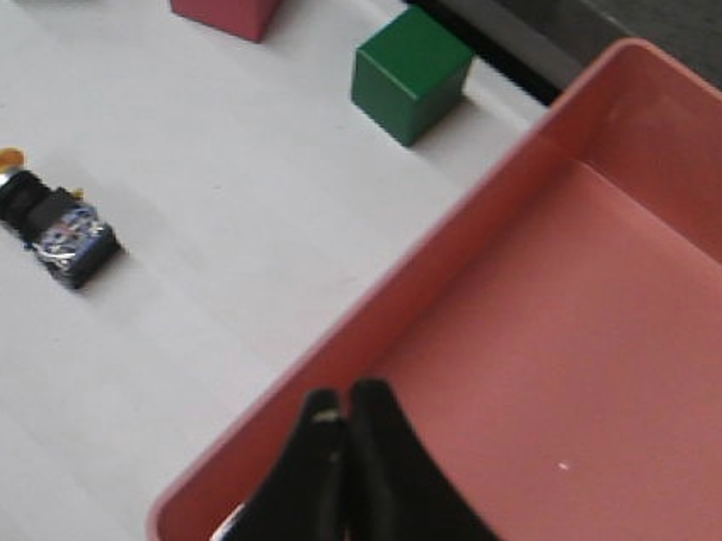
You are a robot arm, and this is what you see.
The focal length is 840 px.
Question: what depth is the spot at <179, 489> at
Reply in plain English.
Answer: It's about 31.0 cm away.

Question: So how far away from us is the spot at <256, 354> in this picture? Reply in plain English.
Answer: Its depth is about 44.0 cm.

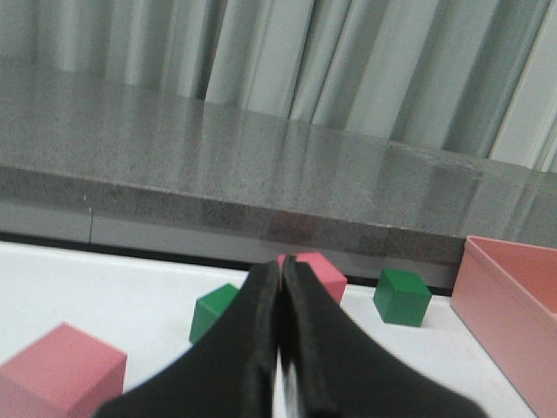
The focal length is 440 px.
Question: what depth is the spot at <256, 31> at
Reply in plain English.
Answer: It's about 108.4 cm away.

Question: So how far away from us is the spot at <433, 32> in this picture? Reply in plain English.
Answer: Its depth is about 116.0 cm.

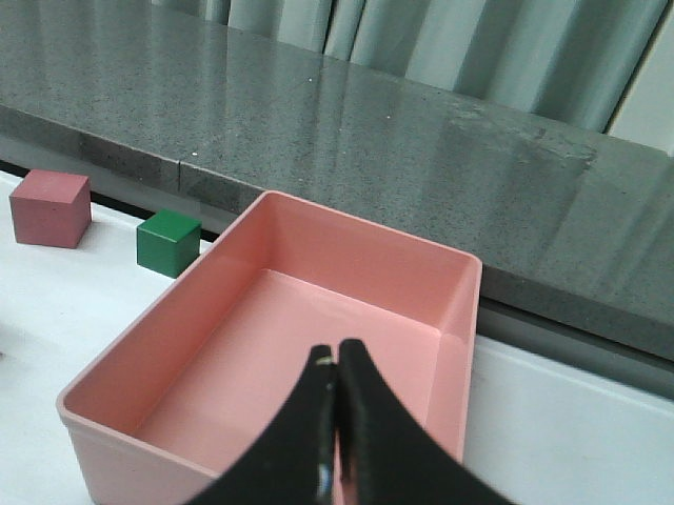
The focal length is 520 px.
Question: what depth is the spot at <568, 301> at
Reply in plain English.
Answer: It's about 53.2 cm away.

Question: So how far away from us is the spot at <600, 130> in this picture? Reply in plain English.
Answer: Its depth is about 107.1 cm.

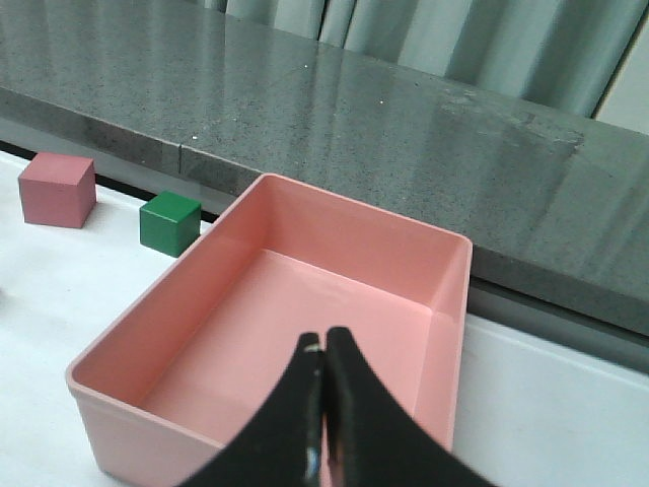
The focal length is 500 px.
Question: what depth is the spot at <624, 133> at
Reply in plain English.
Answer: It's about 102.3 cm away.

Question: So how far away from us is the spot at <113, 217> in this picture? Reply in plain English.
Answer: Its depth is about 60.8 cm.

